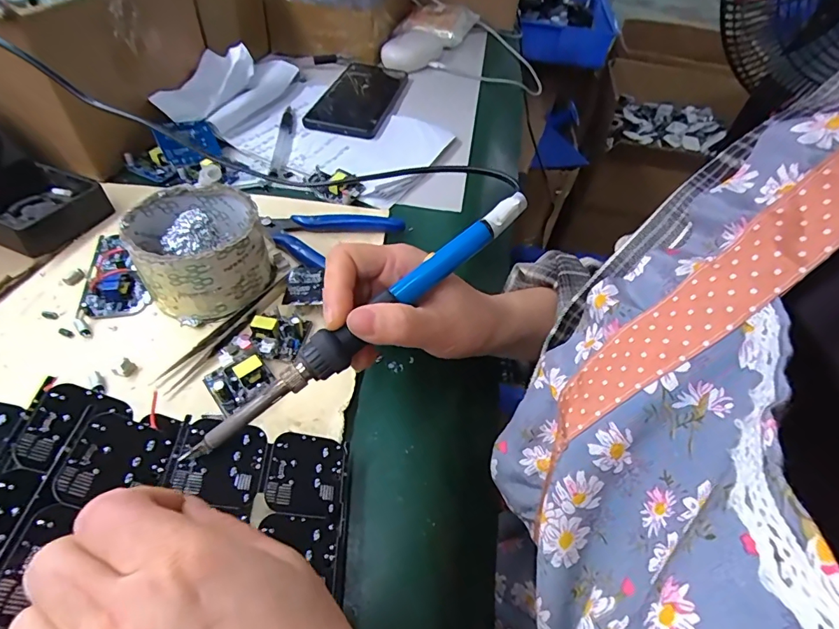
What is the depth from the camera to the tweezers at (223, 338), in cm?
30.0
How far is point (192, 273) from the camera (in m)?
0.284
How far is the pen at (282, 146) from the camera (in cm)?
45.4
